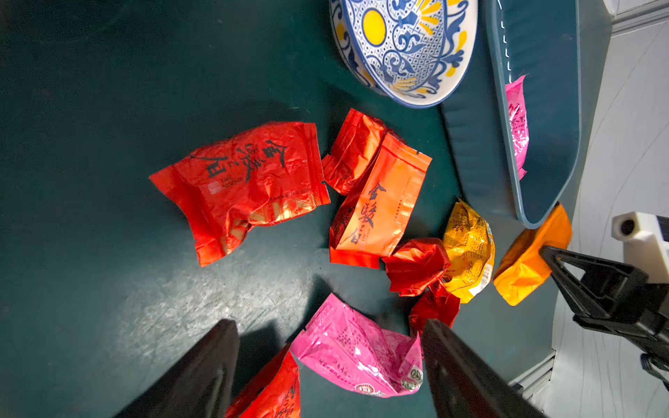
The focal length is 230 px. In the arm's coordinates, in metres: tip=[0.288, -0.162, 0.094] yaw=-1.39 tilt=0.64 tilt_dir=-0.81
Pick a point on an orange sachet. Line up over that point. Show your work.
Orange sachet: at (373, 216)
Spot straight below the gripper: (269, 265)
Gap right in the image: about 0.070 m
Gap up in the image: about 0.031 m
Image right, in the arm's axes = (cos(yaw), sin(yaw)) = (cos(-1.39), sin(-1.39)) = (0.180, -0.984)
Image up, in the arm's axes = (-sin(yaw), cos(yaw)) = (0.984, 0.180)
Move = gap right * image right + gap up * image up = 0.070 * (0.180, -0.984) + 0.031 * (0.984, 0.180) = (0.043, -0.063) m
Target = tip + move = (0.288, -0.162) + (0.043, -0.063) = (0.331, -0.225) m
Length of the move = sqrt(0.043^2 + (-0.063)^2) = 0.076 m
Already lined up (within 0.02 m)? 0.076 >= 0.02, so no
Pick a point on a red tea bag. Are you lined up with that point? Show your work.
Red tea bag: at (252, 180)
Spot straight below the gripper: (269, 265)
Gap right in the image: about -0.015 m
Gap up in the image: about 0.058 m
Image right, in the arm's axes = (cos(yaw), sin(yaw)) = (cos(-1.39), sin(-1.39)) = (0.180, -0.984)
Image up, in the arm's axes = (-sin(yaw), cos(yaw)) = (0.984, 0.180)
Move = gap right * image right + gap up * image up = -0.015 * (0.180, -0.984) + 0.058 * (0.984, 0.180) = (0.054, 0.025) m
Target = tip + move = (0.288, -0.162) + (0.054, 0.025) = (0.342, -0.137) m
Length of the move = sqrt(0.054^2 + 0.025^2) = 0.060 m
Lined up (within 0.02 m)? 0.060 >= 0.02, so no
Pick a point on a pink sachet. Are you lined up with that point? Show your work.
Pink sachet: at (366, 357)
Spot straight below the gripper: (269, 265)
Gap right in the image: about 0.061 m
Gap up in the image: about -0.071 m
Image right, in the arm's axes = (cos(yaw), sin(yaw)) = (cos(-1.39), sin(-1.39)) = (0.180, -0.984)
Image up, in the arm's axes = (-sin(yaw), cos(yaw)) = (0.984, 0.180)
Move = gap right * image right + gap up * image up = 0.061 * (0.180, -0.984) + (-0.071) * (0.984, 0.180) = (-0.059, -0.073) m
Target = tip + move = (0.288, -0.162) + (-0.059, -0.073) = (0.229, -0.235) m
Length of the move = sqrt((-0.059)^2 + (-0.073)^2) = 0.094 m
Lined up (within 0.02 m)? 0.094 >= 0.02, so no
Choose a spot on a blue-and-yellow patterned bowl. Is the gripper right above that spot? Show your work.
Blue-and-yellow patterned bowl: at (405, 42)
Spot straight below the gripper: (269, 265)
Gap right in the image: about 0.111 m
Gap up in the image: about 0.158 m
Image right, in the arm's axes = (cos(yaw), sin(yaw)) = (cos(-1.39), sin(-1.39)) = (0.180, -0.984)
Image up, in the arm's axes = (-sin(yaw), cos(yaw)) = (0.984, 0.180)
Move = gap right * image right + gap up * image up = 0.111 * (0.180, -0.984) + 0.158 * (0.984, 0.180) = (0.175, -0.081) m
Target = tip + move = (0.288, -0.162) + (0.175, -0.081) = (0.463, -0.243) m
Length of the move = sqrt(0.175^2 + (-0.081)^2) = 0.193 m
Lined up (within 0.02 m)? 0.193 >= 0.02, so no
